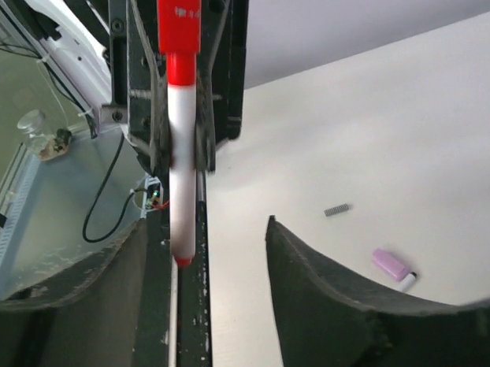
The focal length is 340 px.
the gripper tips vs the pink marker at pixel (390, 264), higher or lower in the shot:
Higher
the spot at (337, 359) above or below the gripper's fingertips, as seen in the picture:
Below
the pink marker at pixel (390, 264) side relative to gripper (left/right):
Right
